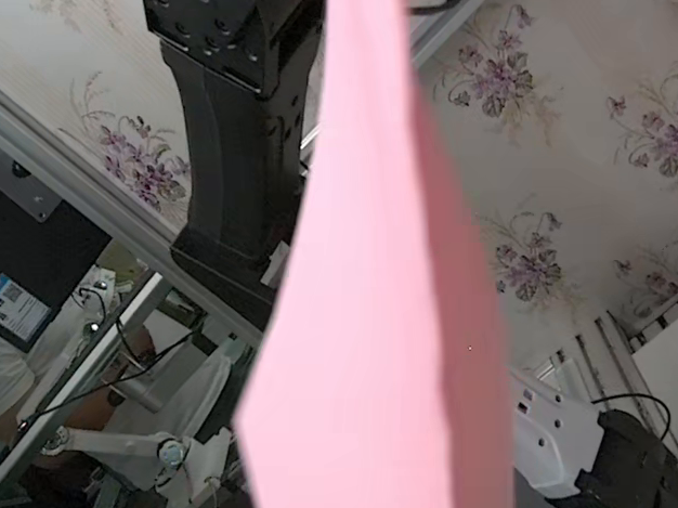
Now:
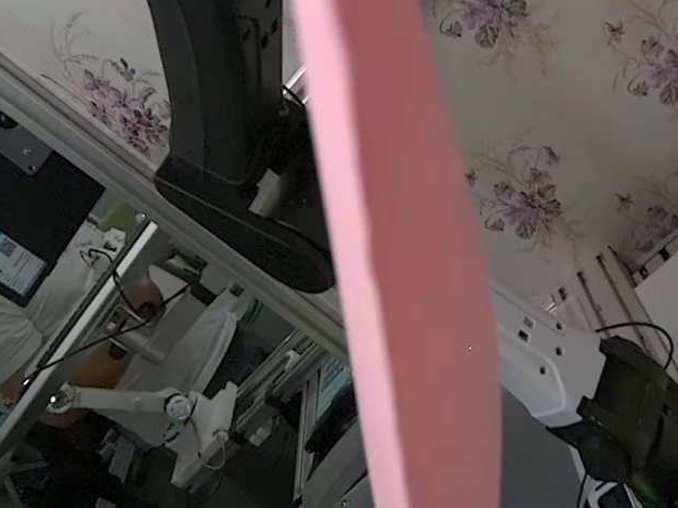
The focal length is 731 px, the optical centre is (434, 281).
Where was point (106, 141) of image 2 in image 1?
[118, 194]
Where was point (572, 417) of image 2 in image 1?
[570, 489]
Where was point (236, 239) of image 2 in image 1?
[246, 309]
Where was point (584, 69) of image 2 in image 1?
[586, 141]
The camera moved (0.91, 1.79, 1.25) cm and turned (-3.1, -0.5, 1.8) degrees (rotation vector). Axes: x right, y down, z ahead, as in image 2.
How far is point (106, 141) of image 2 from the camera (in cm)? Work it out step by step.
Match in image 1: (118, 194)
Lens distortion: small, but non-square pixels can throw off triangulation
Estimated depth ~ 73.8 cm
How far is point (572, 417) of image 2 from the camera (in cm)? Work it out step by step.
Match in image 1: (570, 489)
Lens distortion: small, but non-square pixels can throw off triangulation
Estimated depth ~ 51.9 cm
